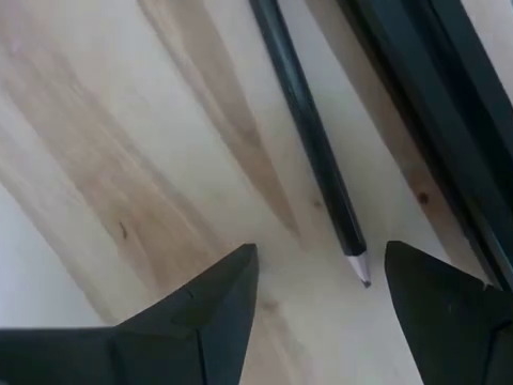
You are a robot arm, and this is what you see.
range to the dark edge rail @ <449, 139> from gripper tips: 2.0 inches
